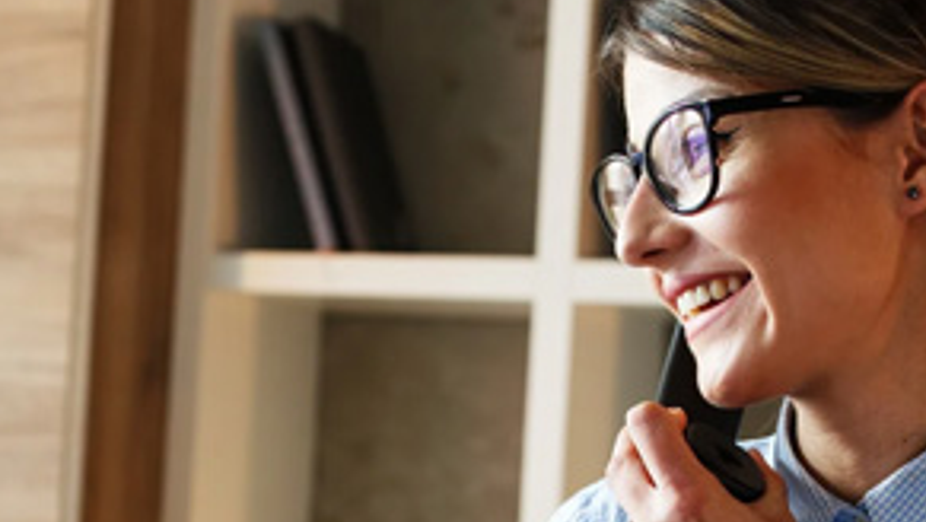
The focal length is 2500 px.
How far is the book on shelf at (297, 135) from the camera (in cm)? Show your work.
Opposite edges: (267, 18), (329, 252)
Real size: about 31.7 cm
Apparent size = sqrt((329 - 267)^2 + (252 - 18)^2) = 242 px
Distance = focal length * real size / apparent size = 2500 * 31.7 / 242 = 327.5 cm
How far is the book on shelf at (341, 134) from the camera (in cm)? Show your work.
Opposite edges: (319, 18), (382, 251)
Real size: about 31.8 cm
Apparent size = sqrt((382 - 319)^2 + (251 - 18)^2) = 241 px
Distance = focal length * real size / apparent size = 2500 * 31.8 / 241 = 329.9 cm
